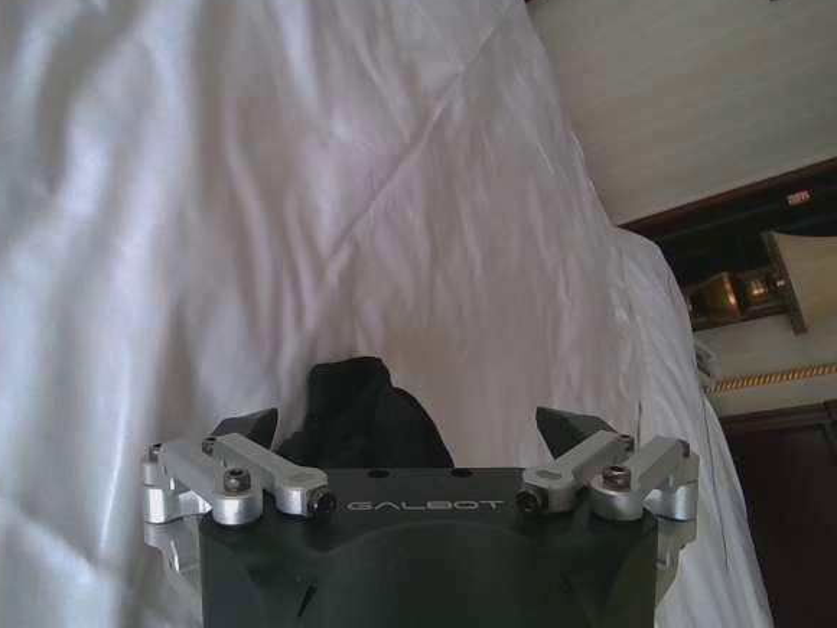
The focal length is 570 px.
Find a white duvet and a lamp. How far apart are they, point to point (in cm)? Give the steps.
White duvet: pixel (220, 165), depth ≈ 31.1 cm
Lamp: pixel (803, 259), depth ≈ 215.1 cm
Offset across the image ≈ 171.0 cm
Depth offset = 215.1 - 31.1 = 184.0 cm
Distance = sqrt(offset across the image^2 + depth offset^2) = sqrt(171.0^2 + 184.0^2) = 251.2 cm
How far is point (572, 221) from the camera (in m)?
1.059
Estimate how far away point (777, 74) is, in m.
2.964
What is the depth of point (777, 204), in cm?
318.6
